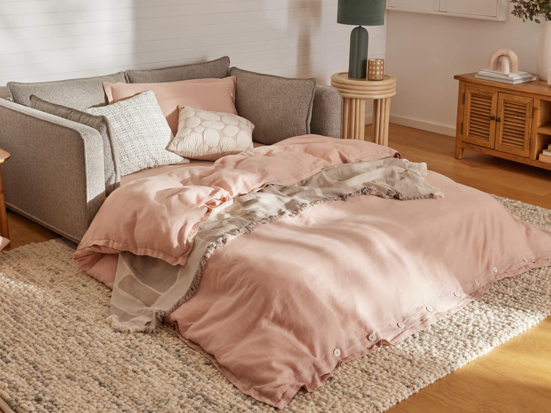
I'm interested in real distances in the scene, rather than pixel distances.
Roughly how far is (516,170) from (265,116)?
183cm

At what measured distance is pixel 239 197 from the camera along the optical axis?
10.1 ft

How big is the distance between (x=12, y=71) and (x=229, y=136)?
129cm

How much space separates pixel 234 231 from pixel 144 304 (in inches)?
18.9

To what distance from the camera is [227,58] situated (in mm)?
4621

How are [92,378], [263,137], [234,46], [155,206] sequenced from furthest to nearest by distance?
[234,46] → [263,137] → [155,206] → [92,378]

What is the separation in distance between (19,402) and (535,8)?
13.1 ft

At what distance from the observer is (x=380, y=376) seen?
2466 mm

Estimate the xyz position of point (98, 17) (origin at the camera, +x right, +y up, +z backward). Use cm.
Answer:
(-106, 113, -423)

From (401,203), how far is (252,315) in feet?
3.20

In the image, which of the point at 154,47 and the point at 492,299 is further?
the point at 154,47

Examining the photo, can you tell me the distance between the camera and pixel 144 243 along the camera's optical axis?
2892 millimetres

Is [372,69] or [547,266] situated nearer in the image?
[547,266]

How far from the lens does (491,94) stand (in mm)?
4773

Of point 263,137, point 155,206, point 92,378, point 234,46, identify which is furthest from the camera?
point 234,46

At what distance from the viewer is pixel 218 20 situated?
4.83 meters

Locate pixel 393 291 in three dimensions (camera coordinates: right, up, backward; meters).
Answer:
(0.45, -0.33, -2.75)

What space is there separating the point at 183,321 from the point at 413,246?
969 millimetres

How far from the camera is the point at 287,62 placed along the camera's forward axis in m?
5.35

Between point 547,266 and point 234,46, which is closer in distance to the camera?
point 547,266

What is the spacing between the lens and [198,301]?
106 inches

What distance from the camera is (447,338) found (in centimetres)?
271

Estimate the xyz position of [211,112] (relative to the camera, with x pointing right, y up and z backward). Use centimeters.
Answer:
(-36, 52, -392)
